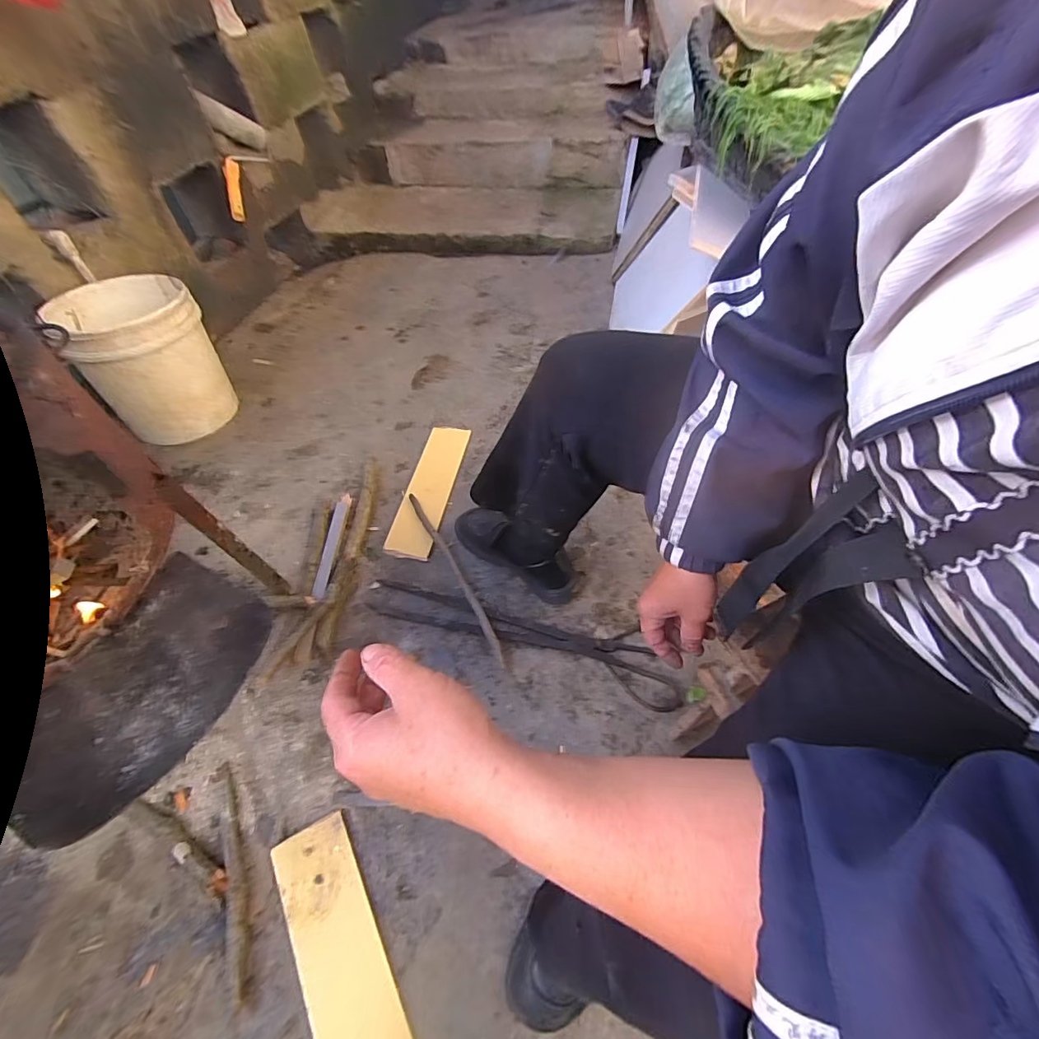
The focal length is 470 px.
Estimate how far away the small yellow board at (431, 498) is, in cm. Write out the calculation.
Edge pixels: (451, 428), (403, 558)
True size ≈ 27.0 cm
Size in the image = √((451 − 403)² + (558 − 428)²) = 139 px
Distance from the camera = focal length × true size / size in the image = 470 × 27.0 / 139 = 91.3 cm
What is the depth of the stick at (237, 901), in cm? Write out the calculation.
Edge pixels: (230, 768), (241, 1007)
True size ≈ 28.1 cm
Size in the image = √((241 − 230)² + (1007 − 768)²) = 239 px
Distance from the camera = focal length × true size / size in the image = 470 × 28.1 / 239 = 55.3 cm
